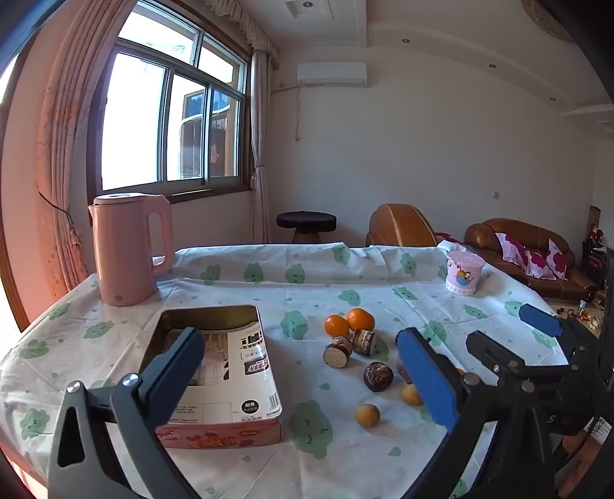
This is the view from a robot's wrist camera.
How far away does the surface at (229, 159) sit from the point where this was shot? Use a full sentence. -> The surface at (229, 159) lies at roughly 7.1 feet from the camera.
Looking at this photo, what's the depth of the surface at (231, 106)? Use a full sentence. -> The range from the camera to the surface at (231, 106) is 6.4 feet.
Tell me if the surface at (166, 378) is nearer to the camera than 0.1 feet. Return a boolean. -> False
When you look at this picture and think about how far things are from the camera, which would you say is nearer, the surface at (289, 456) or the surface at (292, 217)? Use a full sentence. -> In this photo, of the surface at (289, 456) and the surface at (292, 217), the one closer to the camera is the surface at (289, 456).
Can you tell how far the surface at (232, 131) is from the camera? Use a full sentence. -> Relative to the camera, the surface at (232, 131) sits at a depth of 6.8 feet.
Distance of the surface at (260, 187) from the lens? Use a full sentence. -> The distance from the camera to the surface at (260, 187) is 7.7 feet.
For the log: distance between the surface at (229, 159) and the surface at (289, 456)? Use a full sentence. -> Going straight from the surface at (229, 159) to the surface at (289, 456) covers 8.0 feet.
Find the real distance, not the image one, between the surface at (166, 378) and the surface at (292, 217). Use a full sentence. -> The Euclidean distance from the surface at (166, 378) to the surface at (292, 217) measures 7.3 feet.
